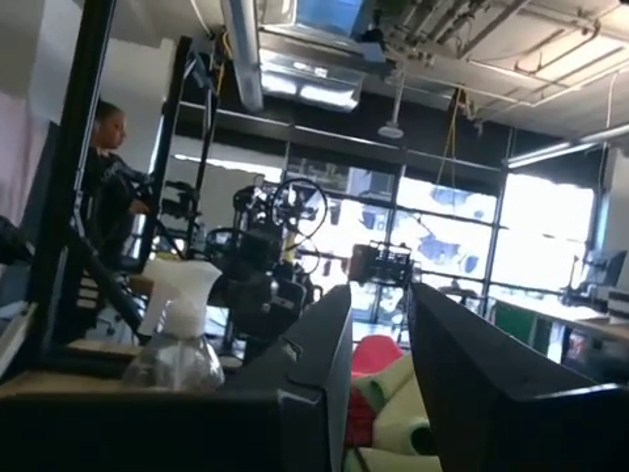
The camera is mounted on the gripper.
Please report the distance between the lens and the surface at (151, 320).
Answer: Around 33 cm
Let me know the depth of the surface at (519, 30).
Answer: Around 335 cm
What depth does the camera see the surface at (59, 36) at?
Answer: Around 372 cm
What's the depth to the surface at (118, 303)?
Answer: Around 74 cm
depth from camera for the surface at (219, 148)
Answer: Around 528 cm
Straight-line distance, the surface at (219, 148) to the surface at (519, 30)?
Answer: Around 347 cm
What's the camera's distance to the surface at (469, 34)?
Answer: Around 354 cm
